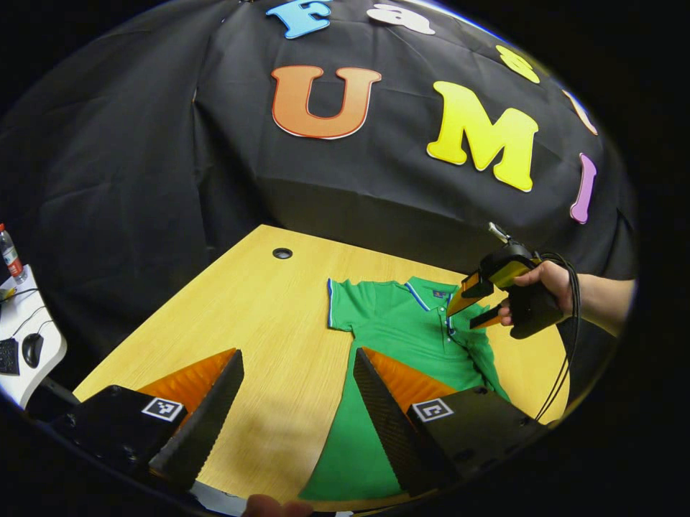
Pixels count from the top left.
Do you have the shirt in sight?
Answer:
Yes
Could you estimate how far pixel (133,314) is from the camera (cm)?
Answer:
47.7
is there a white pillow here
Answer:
No
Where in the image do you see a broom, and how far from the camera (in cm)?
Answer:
No broom in this image
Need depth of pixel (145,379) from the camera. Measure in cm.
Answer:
18.3
